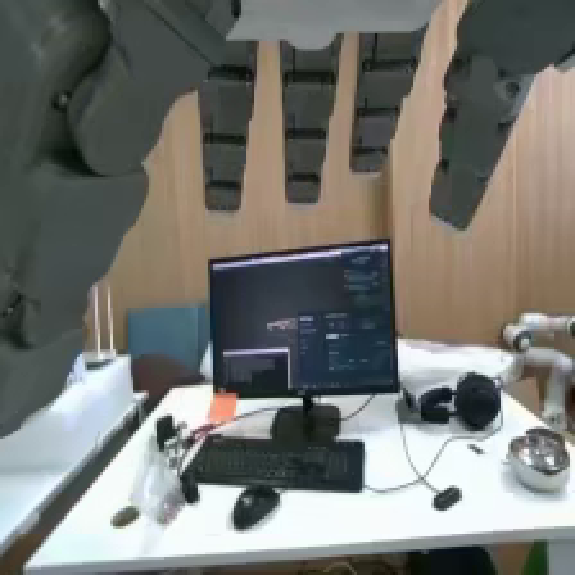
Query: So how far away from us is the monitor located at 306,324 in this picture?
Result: About 102.7 cm from the camera.
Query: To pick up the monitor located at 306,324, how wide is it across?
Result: Something like 52.8 cm.
